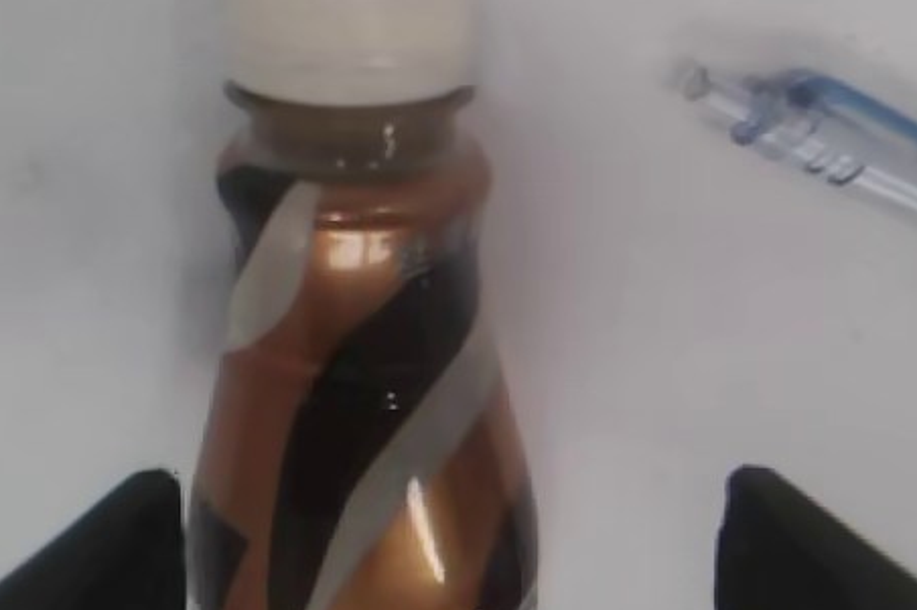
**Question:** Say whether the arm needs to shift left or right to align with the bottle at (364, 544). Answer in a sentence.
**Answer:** To bring the tool in line with the bottle at (364, 544), nudge it left.

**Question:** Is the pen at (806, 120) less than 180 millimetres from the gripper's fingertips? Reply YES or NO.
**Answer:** YES

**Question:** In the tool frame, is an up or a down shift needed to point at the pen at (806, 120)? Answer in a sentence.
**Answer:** For pointing at the pen at (806, 120), the required vertical shift in the tool frame is up.

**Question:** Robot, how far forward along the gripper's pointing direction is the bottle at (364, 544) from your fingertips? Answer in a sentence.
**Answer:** Along the gripper's pointing direction, the bottle at (364, 544) lies ahead of the fingertips by 12 millimetres.

